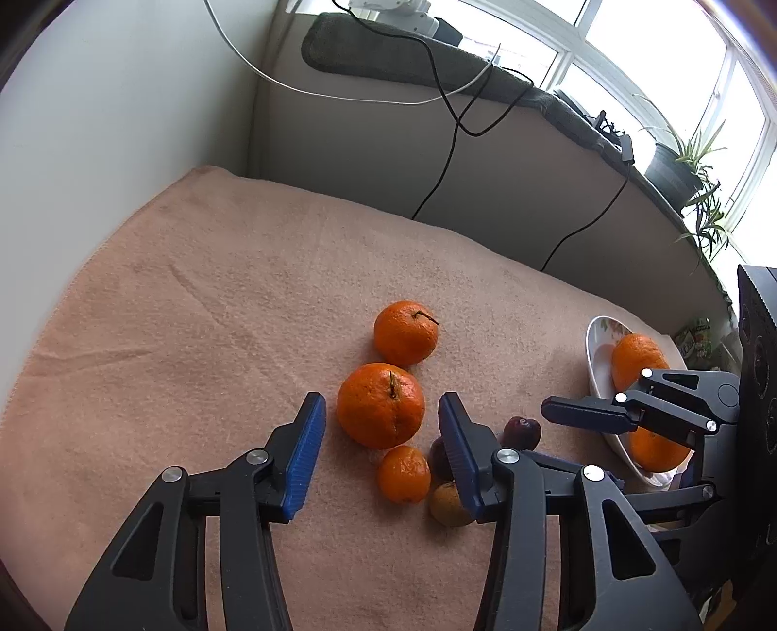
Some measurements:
Prompt: Trimming a strip off just one side edge, which side, left or right, would you crop to cut out the large orange @ x=381, y=406 but keep the plum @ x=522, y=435? Return JSON.
Response: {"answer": "left"}

Prompt: Suppose the large orange @ x=381, y=406 and the plum switched positions. On which side of the large orange @ x=381, y=406 would the plum then be, left or right? Return JSON.
Response: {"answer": "left"}

